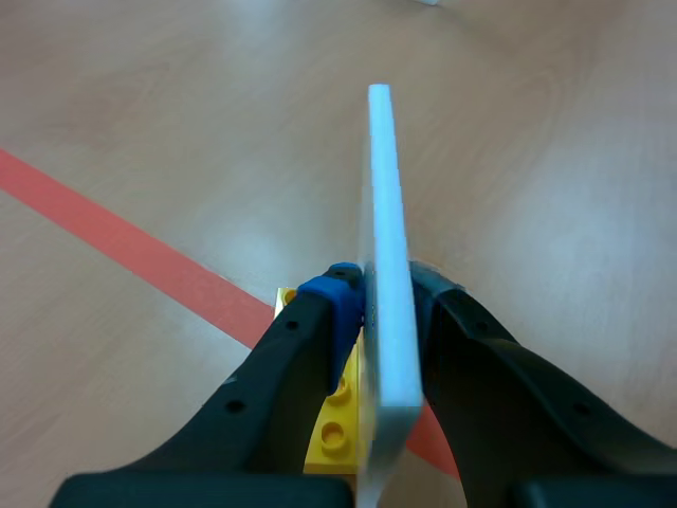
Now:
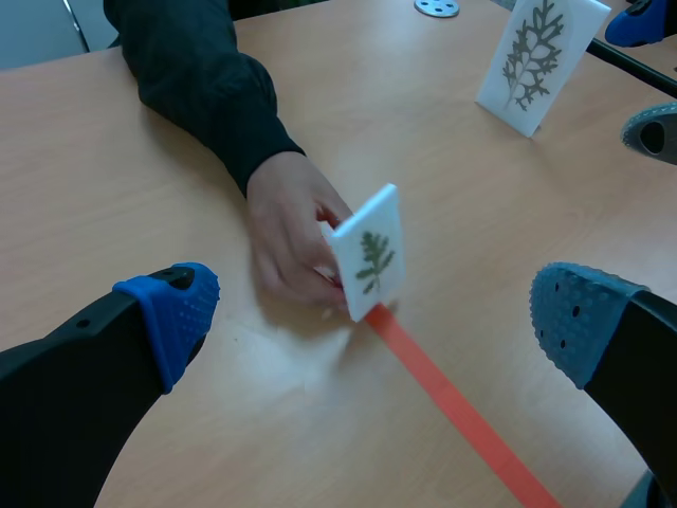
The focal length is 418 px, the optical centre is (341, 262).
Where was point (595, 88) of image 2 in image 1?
out of view
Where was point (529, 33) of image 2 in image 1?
out of view
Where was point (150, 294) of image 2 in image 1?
on the gripper
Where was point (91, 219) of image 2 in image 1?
out of view
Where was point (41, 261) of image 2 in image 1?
out of view
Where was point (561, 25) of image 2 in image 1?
out of view
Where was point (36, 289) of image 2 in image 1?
out of view
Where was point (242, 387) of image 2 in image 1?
out of view
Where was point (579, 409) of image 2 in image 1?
out of view
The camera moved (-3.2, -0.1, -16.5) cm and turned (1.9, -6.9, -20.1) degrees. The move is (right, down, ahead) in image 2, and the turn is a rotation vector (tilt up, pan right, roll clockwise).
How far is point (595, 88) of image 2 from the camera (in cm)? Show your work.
Match in image 1: out of view, so can't triangulate
Depth by eye ~ 54.6 cm
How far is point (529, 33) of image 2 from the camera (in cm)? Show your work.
Match in image 1: out of view, so can't triangulate
Depth by eye ~ 41.2 cm
